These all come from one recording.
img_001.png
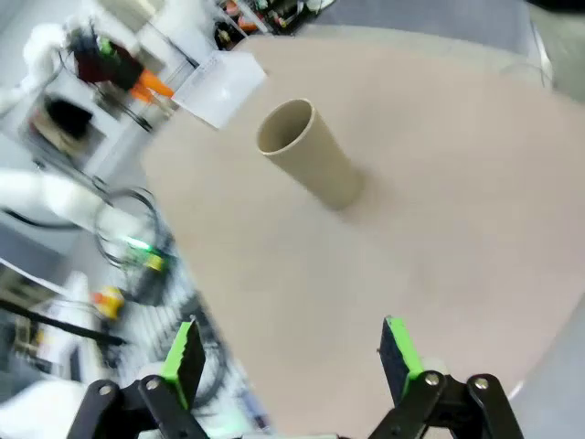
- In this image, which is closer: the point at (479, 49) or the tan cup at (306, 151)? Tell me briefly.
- The closer one is the tan cup at (306, 151).
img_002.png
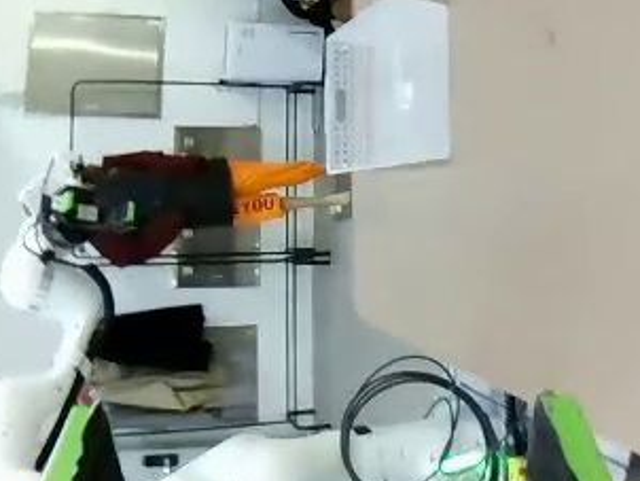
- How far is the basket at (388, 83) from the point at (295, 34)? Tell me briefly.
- Best guess: 325.1 cm.
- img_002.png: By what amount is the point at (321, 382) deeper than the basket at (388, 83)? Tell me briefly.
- My estimate is 335.5 cm.
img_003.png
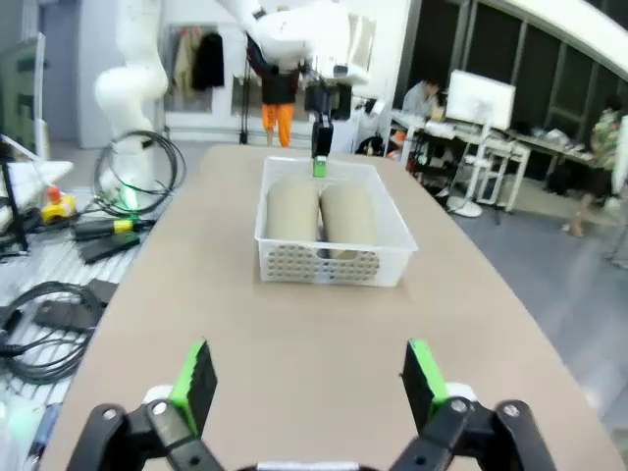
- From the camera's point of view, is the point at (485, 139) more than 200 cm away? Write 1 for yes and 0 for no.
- 1
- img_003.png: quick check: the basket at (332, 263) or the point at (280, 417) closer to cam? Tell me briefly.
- The point at (280, 417), I think.
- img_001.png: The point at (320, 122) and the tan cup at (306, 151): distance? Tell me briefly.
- Best guess: 4.0 cm.
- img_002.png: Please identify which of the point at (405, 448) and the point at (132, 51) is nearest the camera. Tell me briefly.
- Pretty sure it's the point at (405, 448).
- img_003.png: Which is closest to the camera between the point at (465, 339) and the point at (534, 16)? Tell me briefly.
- The closer one is the point at (465, 339).
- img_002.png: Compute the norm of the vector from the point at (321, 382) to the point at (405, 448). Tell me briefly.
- roughly 339.0 cm
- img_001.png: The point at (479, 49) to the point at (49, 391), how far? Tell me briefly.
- It's about 218.4 cm.
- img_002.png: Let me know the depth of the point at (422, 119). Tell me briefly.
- The depth is 97.5 cm.
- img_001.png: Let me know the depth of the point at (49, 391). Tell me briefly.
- Maybe 28.9 cm.
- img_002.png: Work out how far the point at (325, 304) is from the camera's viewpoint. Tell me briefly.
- Depth: 434.2 cm.
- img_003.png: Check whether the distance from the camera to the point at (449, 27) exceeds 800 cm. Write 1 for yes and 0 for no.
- 0
